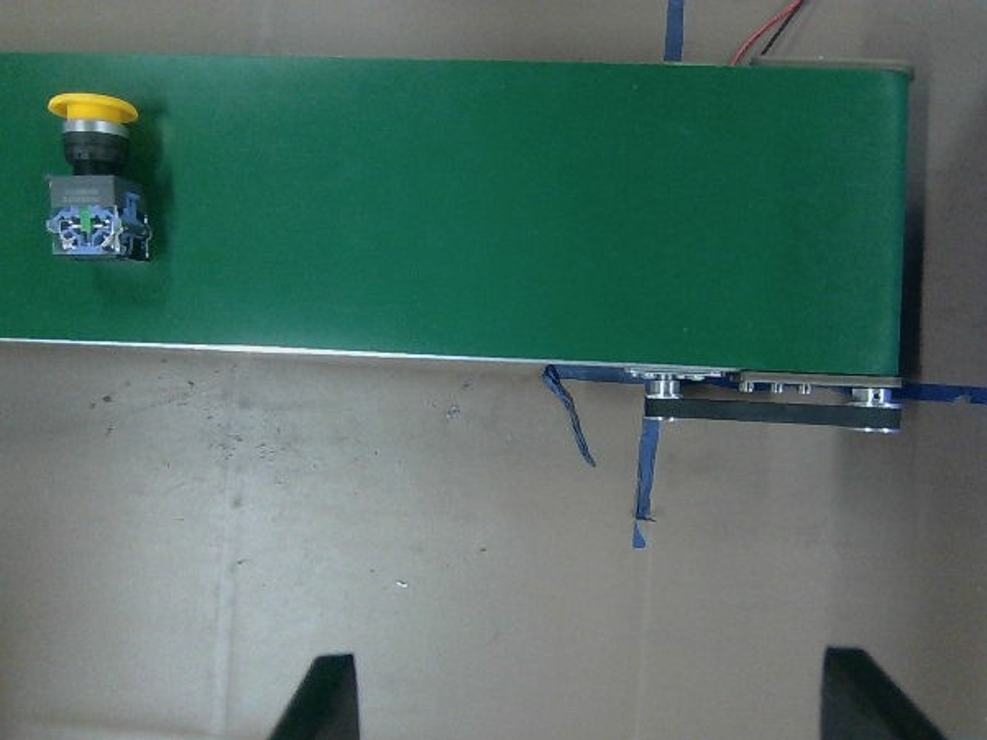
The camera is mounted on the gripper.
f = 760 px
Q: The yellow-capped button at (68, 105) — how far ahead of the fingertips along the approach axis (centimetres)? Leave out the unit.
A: 23.1
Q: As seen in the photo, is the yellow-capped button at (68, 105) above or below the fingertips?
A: above
